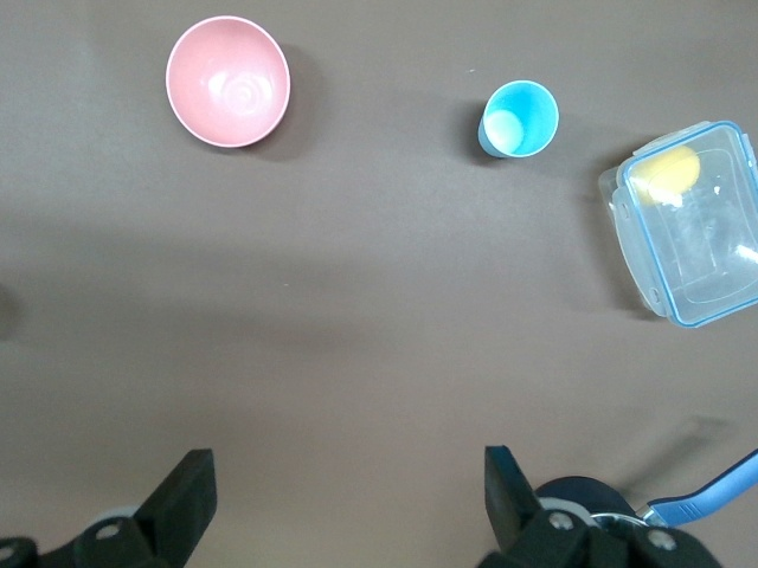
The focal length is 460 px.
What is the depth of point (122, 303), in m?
0.58
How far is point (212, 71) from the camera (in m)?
0.52
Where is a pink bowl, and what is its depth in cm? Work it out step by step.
Pixel: (227, 71)
Opposite edges: (166, 82), (289, 82)
Apparent span = 289 - 166 = 123 px
Actual span: about 13.3 cm
Depth = focal length * actual span / apparent span = 460 * 13.3 / 123 = 49.7 cm
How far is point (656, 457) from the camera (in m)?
0.60
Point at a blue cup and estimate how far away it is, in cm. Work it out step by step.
Pixel: (519, 118)
Opposite edges: (518, 81), (518, 156)
Apparent span = 156 - 81 = 75 px
Actual span: about 8.2 cm
Depth = focal length * actual span / apparent span = 460 * 8.2 / 75 = 50.3 cm
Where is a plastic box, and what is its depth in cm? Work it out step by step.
Pixel: (682, 198)
Opposite edges: (664, 136), (727, 313)
Apparent span = sqrt((727 - 664)^2 + (313 - 136)^2) = 188 px
Actual span: about 21.0 cm
Depth = focal length * actual span / apparent span = 460 * 21.0 / 188 = 51.4 cm
